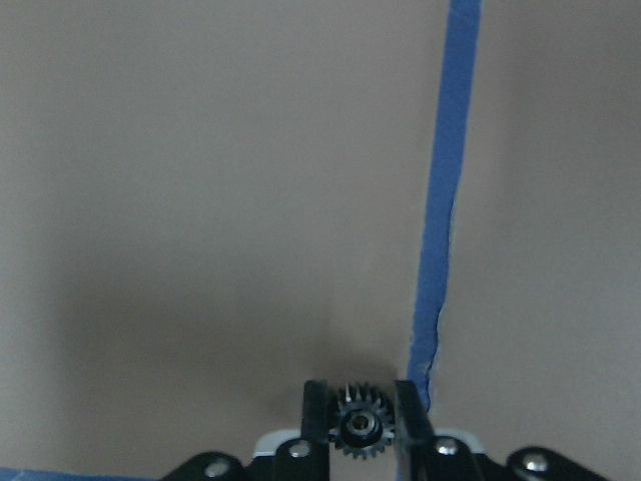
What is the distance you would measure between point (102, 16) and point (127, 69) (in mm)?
17

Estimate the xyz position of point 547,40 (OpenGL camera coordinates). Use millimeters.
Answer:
(70, 63, -144)

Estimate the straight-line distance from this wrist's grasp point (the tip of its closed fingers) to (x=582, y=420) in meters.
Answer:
0.077

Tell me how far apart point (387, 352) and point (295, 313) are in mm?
34

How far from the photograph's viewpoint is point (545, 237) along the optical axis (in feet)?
0.498

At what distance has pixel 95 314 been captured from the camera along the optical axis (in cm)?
15.6

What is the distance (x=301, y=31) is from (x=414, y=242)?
7.5 centimetres

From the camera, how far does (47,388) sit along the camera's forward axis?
0.159m

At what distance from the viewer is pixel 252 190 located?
0.150 metres

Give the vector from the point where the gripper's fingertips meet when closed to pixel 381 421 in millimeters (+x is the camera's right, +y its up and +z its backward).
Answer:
(4, 8, 31)

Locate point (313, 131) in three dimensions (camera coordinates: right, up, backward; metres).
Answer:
(-0.003, 0.035, -0.147)

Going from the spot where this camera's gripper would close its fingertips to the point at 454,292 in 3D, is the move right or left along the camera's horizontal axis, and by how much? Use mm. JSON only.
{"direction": "right", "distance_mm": 31}

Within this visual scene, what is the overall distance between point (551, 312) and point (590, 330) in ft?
0.049

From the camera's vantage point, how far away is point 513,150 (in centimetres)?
14.8

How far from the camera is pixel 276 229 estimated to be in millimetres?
152

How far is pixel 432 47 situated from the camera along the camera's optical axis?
14.4cm

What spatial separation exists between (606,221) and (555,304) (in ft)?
0.103

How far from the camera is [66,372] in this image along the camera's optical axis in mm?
158

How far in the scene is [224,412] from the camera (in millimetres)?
160

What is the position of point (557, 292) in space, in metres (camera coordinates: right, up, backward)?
(0.078, -0.017, -0.154)

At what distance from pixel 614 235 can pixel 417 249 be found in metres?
0.065
